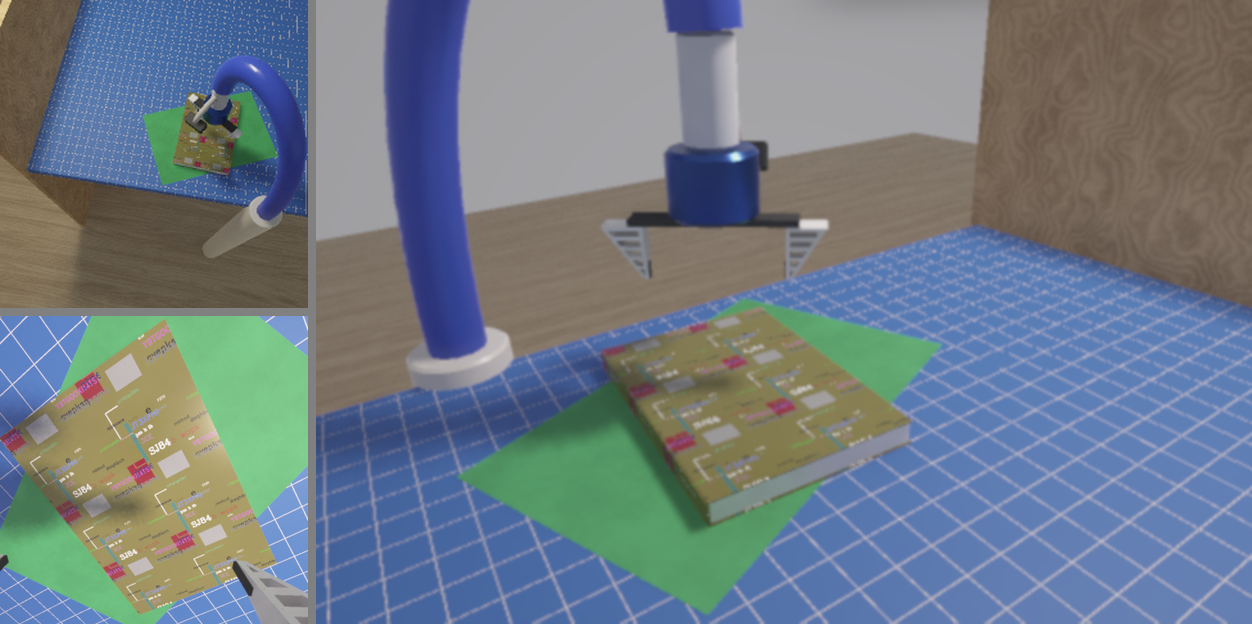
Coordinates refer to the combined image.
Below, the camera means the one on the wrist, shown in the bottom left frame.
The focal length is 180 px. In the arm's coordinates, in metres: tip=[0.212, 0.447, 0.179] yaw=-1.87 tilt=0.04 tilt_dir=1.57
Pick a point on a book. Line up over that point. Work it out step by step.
Book: at (142, 475)
Spot straight below the gripper: (135, 490)
Gap right in the image ≈ 0.007 m
Gap up in the image ≈ 0.016 m
Image right, in the arm's axes = (cos(yaw), sin(yaw)) = (cos(-1.87), sin(-1.87)) = (-0.295, -0.956)
Image up, in the arm's axes = (-sin(yaw), cos(yaw)) = (0.956, -0.295)
Move = gap right × image right + gap up × image up = 0.007 × (-0.295, -0.956) + 0.016 × (0.956, -0.295) = (0.013, -0.011) m
Goal = tip + move = (0.212, 0.447) + (0.013, -0.011) = (0.225, 0.436) m
Length of the move = √(0.013² + (-0.011)²) = 0.017 m
Lined up before the move (within 0.02 m)? 0.017 < 0.02, so yes
